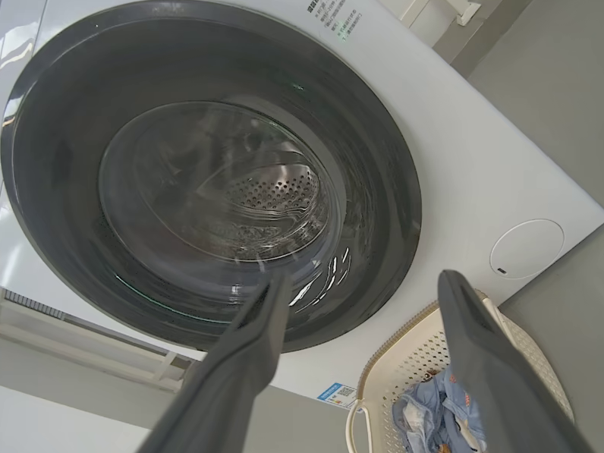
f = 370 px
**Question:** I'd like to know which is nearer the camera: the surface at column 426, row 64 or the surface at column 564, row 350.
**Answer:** The surface at column 426, row 64.

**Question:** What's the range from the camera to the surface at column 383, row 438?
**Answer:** About 22.3 inches.

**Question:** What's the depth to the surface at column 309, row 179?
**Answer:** About 19.5 inches.

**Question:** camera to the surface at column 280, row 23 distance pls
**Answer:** About 13.4 inches.

